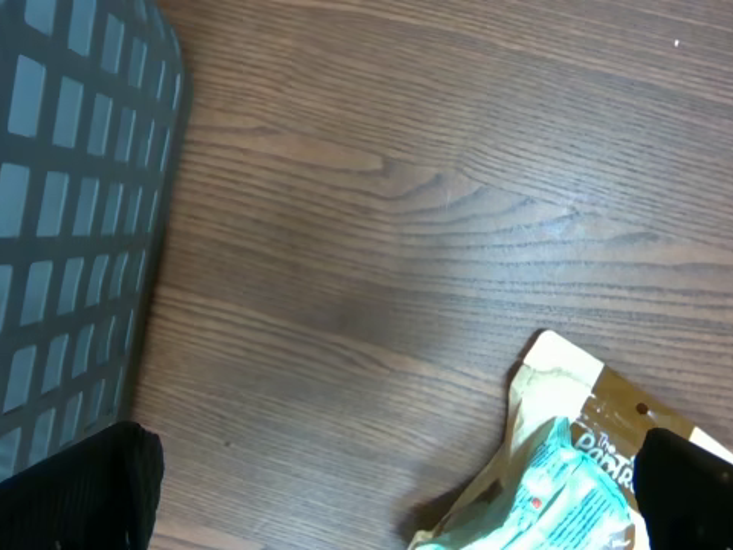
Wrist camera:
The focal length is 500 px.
(1) How far into the scene is the surface at (495, 457), counting from the camera?
Solution: 32.7cm from the camera.
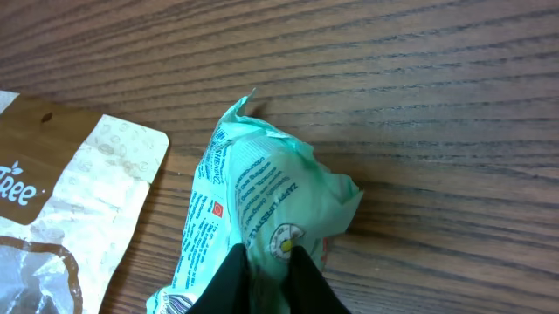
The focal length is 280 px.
(2) How far into the scene is the surface at (326, 297), counting from the camera?
Solution: 6.1cm from the camera.
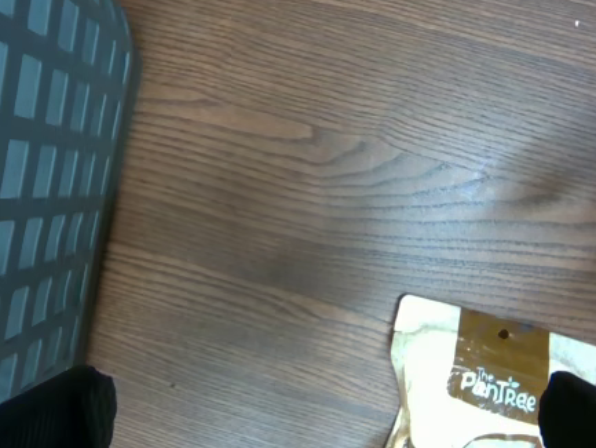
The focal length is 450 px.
(3) How far into the scene is the surface at (108, 305), counting from the camera?
Solution: 34.9cm from the camera.
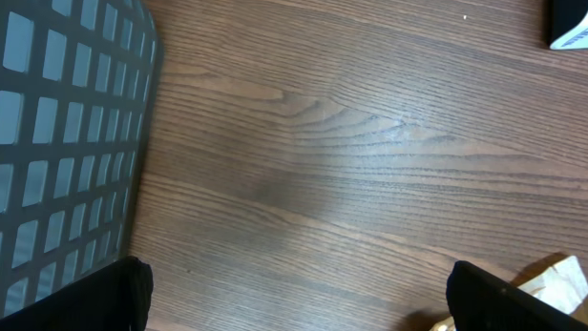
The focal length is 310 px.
(4) How far into the scene is the surface at (556, 31), counting from the camera?
Solution: 29.8cm from the camera.
